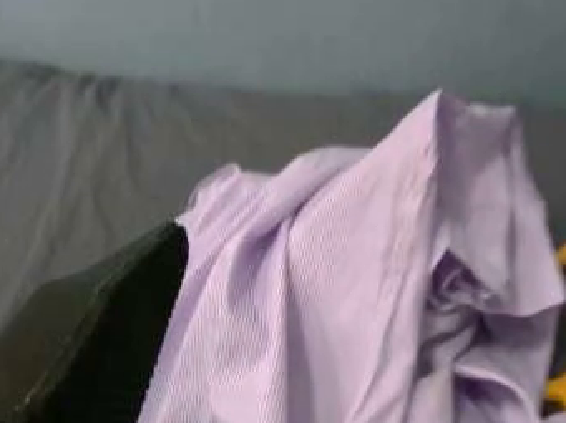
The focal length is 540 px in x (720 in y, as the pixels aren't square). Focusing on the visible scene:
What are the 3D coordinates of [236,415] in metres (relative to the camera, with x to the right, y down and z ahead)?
(-0.025, 0.084, 0.300)

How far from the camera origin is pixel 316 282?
322mm

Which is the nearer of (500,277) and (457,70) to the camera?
(500,277)

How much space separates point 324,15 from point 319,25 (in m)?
0.013

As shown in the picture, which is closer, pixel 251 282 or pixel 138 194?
pixel 251 282

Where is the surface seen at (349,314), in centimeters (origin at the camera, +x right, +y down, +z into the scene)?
(3.8, 4.4, 30.7)

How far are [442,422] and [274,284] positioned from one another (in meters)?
0.114

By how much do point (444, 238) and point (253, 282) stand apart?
0.397 feet

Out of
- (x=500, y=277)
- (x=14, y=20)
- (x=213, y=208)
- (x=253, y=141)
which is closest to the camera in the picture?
(x=500, y=277)

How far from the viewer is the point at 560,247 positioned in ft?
1.305

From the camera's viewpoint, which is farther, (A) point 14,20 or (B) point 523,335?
(A) point 14,20

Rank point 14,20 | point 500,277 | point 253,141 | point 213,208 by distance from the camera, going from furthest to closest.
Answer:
point 14,20 → point 253,141 → point 213,208 → point 500,277

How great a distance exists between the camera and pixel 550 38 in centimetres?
49.5

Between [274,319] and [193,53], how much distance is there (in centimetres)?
48.4

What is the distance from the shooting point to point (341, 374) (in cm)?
30.1

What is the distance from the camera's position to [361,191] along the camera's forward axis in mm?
320

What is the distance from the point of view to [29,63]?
2.996 ft

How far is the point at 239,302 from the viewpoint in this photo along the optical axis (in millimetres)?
339

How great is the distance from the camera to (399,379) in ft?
0.930

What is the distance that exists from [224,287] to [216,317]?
0.017 meters

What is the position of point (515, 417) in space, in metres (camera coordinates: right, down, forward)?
(0.134, 0.089, 0.295)

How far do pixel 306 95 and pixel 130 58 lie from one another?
0.278 m

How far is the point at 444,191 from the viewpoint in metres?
0.302
